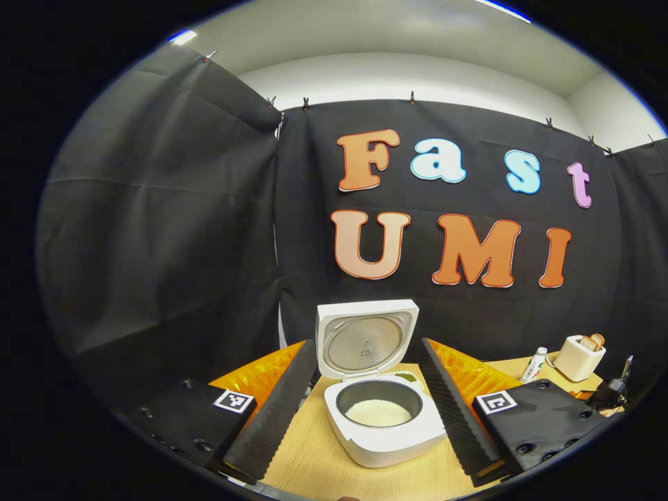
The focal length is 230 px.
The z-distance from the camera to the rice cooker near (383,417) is forty-three centimetres.
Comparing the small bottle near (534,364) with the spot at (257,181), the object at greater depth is the spot at (257,181).
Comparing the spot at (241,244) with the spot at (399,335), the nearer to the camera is the spot at (399,335).
